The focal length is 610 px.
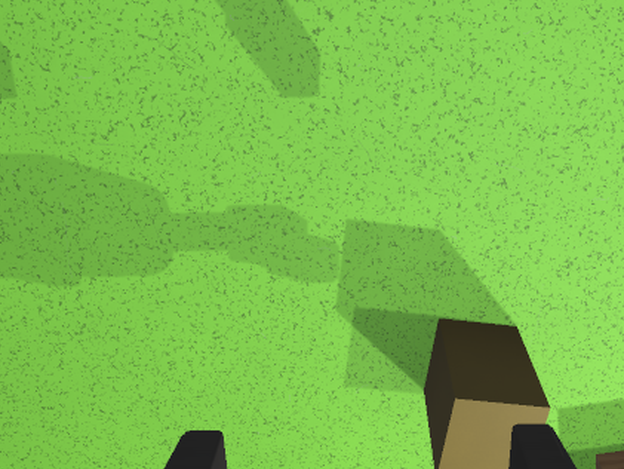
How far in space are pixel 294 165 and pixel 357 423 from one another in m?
0.13

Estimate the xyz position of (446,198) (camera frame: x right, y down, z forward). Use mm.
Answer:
(52, -14, 230)

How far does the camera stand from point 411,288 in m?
0.25

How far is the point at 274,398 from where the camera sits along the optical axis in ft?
0.91

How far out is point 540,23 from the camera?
0.661ft

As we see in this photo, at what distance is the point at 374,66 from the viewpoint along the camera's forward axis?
0.21 metres

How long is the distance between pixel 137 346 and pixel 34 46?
0.12 m

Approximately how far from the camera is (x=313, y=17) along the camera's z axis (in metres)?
0.21

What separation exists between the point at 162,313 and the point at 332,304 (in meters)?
0.07

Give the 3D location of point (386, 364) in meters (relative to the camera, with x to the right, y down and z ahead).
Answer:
(0.033, 0.057, 0.264)

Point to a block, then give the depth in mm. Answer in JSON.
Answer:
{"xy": [479, 399], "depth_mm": 206}

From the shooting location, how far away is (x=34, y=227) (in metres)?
0.25

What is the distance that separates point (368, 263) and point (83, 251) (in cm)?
11.3

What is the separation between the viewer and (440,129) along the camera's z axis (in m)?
0.22

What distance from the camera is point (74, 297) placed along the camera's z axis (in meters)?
0.26
